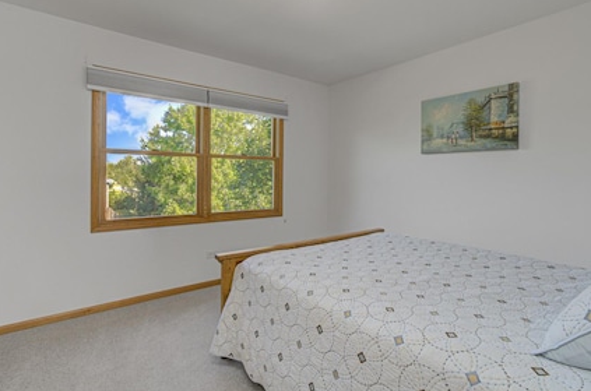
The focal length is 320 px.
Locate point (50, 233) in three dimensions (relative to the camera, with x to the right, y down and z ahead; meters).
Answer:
(-1.98, 0.30, 2.69)

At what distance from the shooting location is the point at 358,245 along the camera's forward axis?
99.0 inches

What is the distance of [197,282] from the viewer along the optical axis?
347cm

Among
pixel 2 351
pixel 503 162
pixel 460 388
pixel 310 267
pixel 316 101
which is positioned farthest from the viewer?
pixel 316 101

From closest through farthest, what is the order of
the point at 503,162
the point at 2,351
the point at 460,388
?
1. the point at 460,388
2. the point at 2,351
3. the point at 503,162

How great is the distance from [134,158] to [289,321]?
2282 mm

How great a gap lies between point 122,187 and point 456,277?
2.83m

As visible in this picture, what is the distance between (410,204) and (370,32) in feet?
5.95

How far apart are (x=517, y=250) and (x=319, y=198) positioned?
2.37m

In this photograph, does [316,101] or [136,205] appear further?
[316,101]

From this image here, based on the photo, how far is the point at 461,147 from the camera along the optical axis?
296cm

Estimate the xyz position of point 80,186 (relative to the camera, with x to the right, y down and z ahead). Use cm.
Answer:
(-182, -9, 278)

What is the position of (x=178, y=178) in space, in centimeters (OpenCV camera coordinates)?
(-120, -19, 333)

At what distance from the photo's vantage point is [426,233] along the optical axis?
3.35 metres

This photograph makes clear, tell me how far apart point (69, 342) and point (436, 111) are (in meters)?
3.65

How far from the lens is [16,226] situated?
255cm

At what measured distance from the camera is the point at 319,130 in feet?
14.3

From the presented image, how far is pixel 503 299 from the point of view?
1.46 m

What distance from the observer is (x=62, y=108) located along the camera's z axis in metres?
2.66

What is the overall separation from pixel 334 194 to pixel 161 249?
7.41ft

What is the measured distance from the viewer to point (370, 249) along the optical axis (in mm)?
2391

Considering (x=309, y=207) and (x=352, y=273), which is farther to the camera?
(x=309, y=207)
